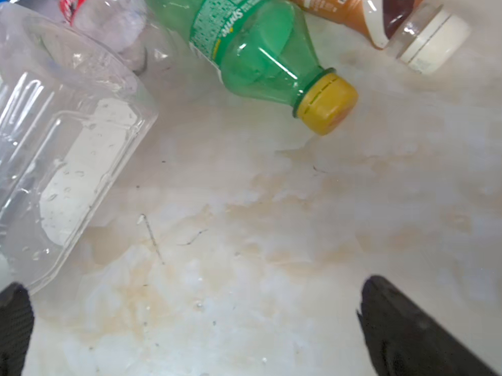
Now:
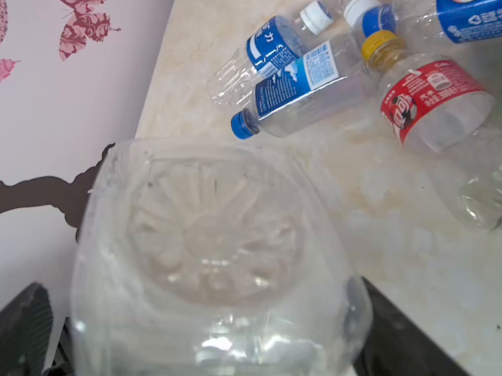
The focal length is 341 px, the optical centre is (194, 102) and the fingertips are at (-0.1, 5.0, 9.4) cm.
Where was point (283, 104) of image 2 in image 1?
out of view
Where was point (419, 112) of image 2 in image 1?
[78, 2]
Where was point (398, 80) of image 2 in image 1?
out of view
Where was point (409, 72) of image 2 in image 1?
out of view
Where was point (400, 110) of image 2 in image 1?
[68, 4]
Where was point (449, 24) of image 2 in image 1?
out of view
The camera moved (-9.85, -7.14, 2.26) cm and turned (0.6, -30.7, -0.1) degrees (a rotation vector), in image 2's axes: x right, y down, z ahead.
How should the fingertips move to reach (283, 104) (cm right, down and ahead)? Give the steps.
Same point in image 1: out of view, so can't triangulate
Depth by eye ≈ 33.8 cm
Right of the camera = (x − centre x) × depth / focal length = (283 − 194) × 33.8 / 341 = 8.8 cm
Down from the camera = (y − centre y) × depth / focal length = (104 − 102) × 33.8 / 341 = 0.2 cm
From the fingertips = (right, down, depth) − fingertips = (8.8, 0.2, 33.8) − (-0.1, 5.0, 9.4) = (8.9, -4.8, 24.4) cm
Is that point where the fingertips would close? no
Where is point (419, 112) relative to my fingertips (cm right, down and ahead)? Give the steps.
Same point in image 1: (78, 2)
Lens distortion: small
With the camera's turn undone = (78, 2) rotated by (-0.6, 30.7, 0.1) degrees = (266, 9)
Disparity in x = 266 − 419 = -153 px
Pixels from centre = 266 − 194 = 72 px
Depth = (focal length × move right − pixels from centre × move ahead) / disparity = (341 × (-9.85) − 72 × 2.26) / (-153) = (-3358.85 − 162.72) / (-153) = -3521.57 / (-153) = 23.0 cm
Right of the camera = (x − centre x) × depth / focal length = (419 − 194) × 23.0 / 341 = 15.2 cm
Down from the camera = (y − centre y) × depth / focal length = (112 − 102) × 23.0 / 341 = 0.7 cm
From the fingertips = (right, down, depth) − fingertips = (15.2, 0.7, 23.0) − (-0.1, 5.0, 9.4) = (15.3, -4.3, 13.6) cm
Is that point where the fingertips would close? no
